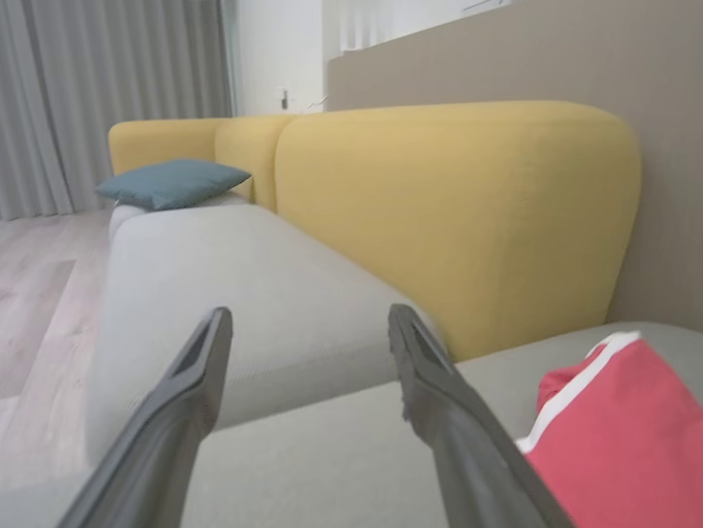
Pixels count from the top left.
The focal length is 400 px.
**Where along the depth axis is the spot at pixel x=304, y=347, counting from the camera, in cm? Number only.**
57.7

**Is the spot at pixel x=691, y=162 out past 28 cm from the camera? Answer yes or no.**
Yes

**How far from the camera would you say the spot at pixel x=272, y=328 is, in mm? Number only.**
598

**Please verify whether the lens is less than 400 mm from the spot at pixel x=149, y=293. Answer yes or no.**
No

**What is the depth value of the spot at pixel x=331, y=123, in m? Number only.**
1.161

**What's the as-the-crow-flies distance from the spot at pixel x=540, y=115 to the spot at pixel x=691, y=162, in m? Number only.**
0.271

